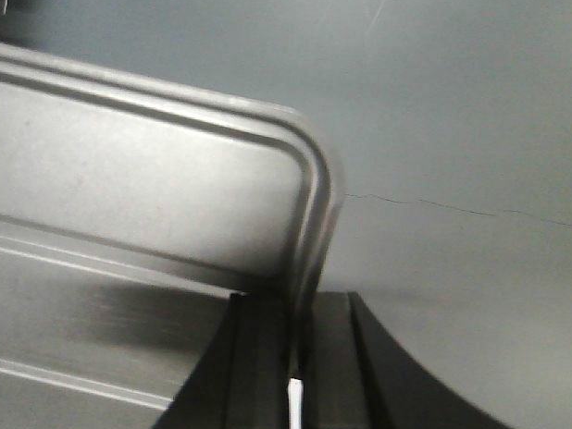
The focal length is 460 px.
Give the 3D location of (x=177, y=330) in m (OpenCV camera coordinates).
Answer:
(-0.032, 0.034, 0.136)

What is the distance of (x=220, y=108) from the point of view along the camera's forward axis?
0.113m

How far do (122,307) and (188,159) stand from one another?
48 millimetres

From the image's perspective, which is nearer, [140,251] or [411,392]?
[411,392]

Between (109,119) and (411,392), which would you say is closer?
(411,392)

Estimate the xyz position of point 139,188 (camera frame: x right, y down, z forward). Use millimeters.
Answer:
(-39, -7, 122)

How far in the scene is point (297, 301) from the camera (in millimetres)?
114

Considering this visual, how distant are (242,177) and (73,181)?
4.6cm

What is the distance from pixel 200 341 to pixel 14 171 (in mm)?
70

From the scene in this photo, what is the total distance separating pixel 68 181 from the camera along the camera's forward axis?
124 millimetres

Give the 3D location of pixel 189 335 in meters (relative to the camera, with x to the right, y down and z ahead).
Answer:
(-0.028, 0.035, 0.136)

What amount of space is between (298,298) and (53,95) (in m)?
0.082

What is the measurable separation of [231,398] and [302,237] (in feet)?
0.168

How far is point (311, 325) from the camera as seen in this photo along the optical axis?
0.101 metres

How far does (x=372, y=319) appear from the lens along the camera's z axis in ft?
0.332

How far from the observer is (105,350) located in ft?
0.464

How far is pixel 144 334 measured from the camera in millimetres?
137

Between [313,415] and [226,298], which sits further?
[226,298]

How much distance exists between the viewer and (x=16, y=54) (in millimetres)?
112

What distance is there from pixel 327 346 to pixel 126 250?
65 millimetres

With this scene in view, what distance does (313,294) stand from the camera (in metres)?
0.113
